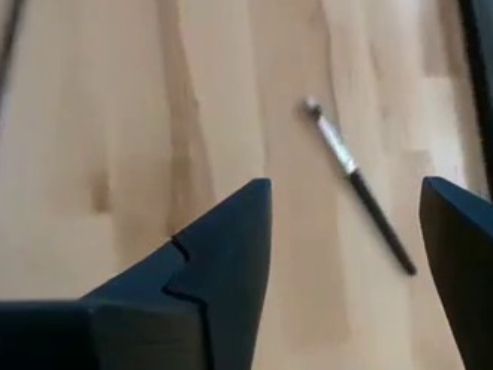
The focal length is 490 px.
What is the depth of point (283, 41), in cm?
31.2
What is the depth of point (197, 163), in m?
0.271
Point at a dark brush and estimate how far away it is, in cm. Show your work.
Pixel: (357, 187)
Edges: (307, 97), (413, 273)
Apparent span = sqrt((413 - 307)^2 + (273 - 97)^2) = 205 px
True span: about 13.7 cm
Depth = focal length * true span / apparent span = 490 * 13.7 / 205 = 32.7 cm
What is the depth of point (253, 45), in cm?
30.1
